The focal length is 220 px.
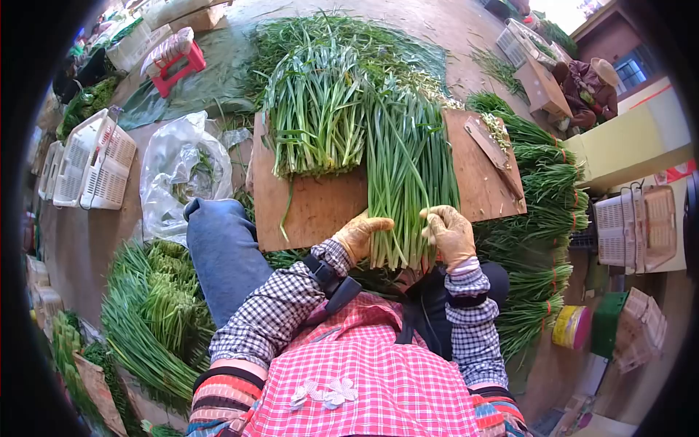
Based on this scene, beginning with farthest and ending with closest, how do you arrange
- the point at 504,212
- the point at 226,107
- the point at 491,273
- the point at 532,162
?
the point at 226,107 > the point at 532,162 > the point at 504,212 > the point at 491,273

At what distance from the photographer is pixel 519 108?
1240mm

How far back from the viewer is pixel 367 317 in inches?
15.02

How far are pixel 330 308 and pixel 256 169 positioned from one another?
1.095 feet

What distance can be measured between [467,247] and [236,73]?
1286mm

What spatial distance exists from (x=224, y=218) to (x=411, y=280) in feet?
2.236

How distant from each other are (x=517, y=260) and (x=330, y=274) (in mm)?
826

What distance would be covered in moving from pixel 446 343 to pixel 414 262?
0.649 feet

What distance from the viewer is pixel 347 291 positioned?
35.8 cm

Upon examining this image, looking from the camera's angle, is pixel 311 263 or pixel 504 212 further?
pixel 504 212

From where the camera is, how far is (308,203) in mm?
453

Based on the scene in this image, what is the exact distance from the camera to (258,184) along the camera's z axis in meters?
0.438

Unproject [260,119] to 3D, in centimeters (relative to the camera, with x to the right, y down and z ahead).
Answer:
(-23.4, -25.3, 44.3)

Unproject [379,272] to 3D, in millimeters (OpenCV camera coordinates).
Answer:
(61, 148, 719)

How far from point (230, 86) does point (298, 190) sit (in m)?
0.920

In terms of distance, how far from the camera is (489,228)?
90.1 cm

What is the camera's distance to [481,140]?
56.3 centimetres

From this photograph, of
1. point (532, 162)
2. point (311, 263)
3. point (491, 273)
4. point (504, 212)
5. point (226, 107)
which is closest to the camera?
point (311, 263)

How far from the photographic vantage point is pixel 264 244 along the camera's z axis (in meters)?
0.429

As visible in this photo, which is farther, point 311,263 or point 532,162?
point 532,162

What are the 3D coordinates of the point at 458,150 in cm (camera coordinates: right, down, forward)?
(27.0, -21.2, 54.9)

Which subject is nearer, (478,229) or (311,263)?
(311,263)

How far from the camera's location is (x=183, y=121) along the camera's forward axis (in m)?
0.589
